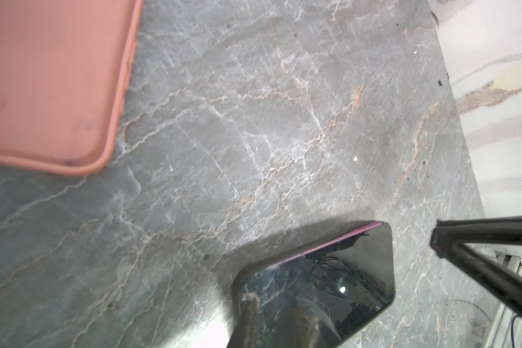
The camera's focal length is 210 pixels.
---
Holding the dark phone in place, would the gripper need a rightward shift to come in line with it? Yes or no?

Yes

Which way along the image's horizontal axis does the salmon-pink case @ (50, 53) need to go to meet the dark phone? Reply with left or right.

Right

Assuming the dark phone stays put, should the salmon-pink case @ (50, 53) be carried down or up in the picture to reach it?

Down

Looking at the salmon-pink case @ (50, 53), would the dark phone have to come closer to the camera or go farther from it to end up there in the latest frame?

Closer

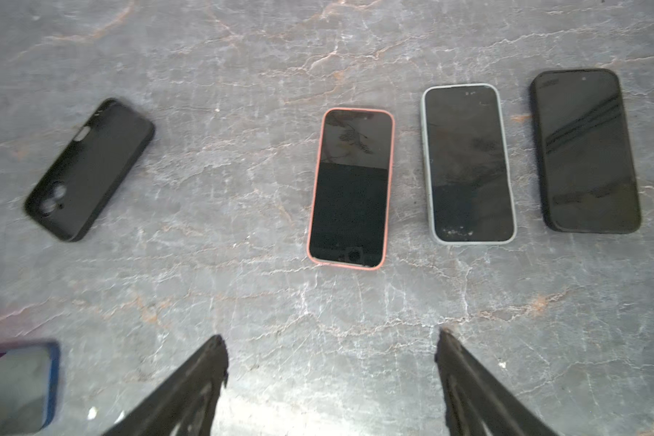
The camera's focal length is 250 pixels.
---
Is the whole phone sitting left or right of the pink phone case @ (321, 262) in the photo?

Right

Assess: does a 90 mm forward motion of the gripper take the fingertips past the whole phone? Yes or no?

No

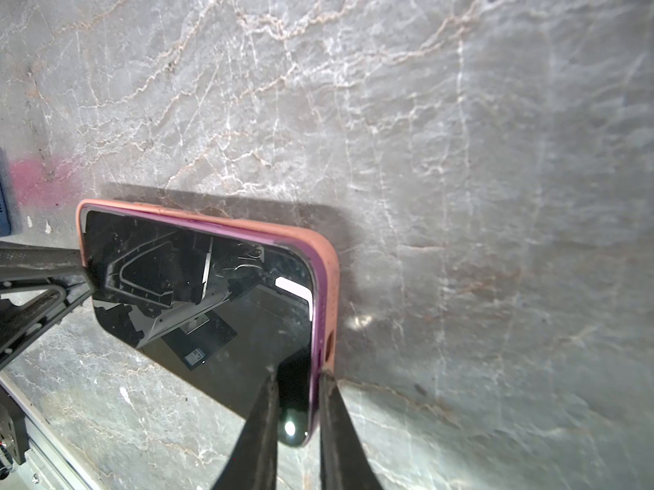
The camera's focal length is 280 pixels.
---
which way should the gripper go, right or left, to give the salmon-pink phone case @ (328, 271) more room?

Left

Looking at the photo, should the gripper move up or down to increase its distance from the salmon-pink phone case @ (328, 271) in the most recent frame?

Down

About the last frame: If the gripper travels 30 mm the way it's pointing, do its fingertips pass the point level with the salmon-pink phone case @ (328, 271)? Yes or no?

Yes

